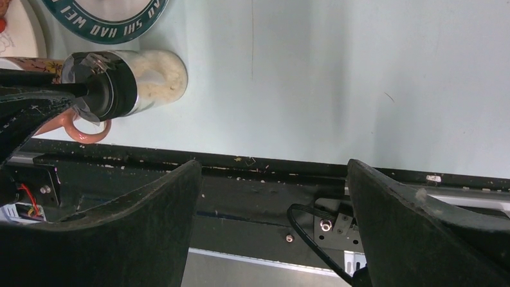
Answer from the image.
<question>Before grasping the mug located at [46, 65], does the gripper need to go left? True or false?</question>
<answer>True.</answer>
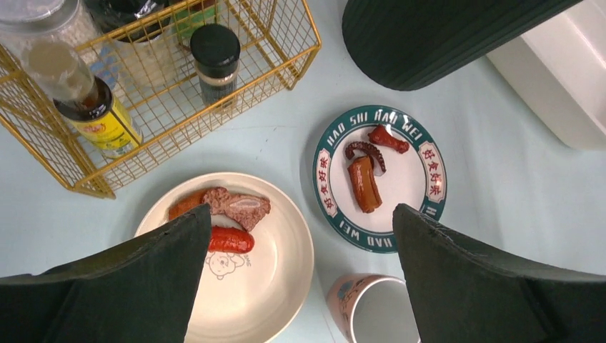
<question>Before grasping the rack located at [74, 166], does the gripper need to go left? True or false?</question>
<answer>True.</answer>
